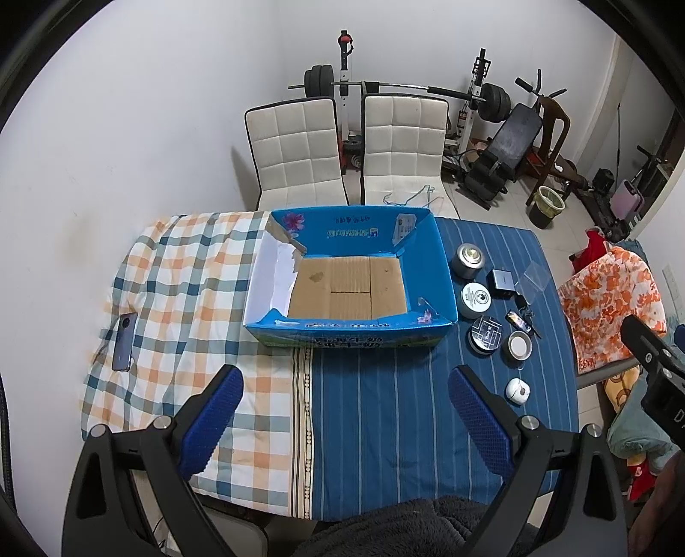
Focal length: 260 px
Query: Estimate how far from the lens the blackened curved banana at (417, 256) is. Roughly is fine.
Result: The camera can't see the blackened curved banana from here.
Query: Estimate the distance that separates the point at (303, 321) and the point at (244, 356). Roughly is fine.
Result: 5 in
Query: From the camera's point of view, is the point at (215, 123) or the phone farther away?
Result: the point at (215, 123)
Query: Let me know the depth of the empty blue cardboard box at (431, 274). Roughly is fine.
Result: 18 in
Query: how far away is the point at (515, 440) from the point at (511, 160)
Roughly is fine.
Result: 78 in
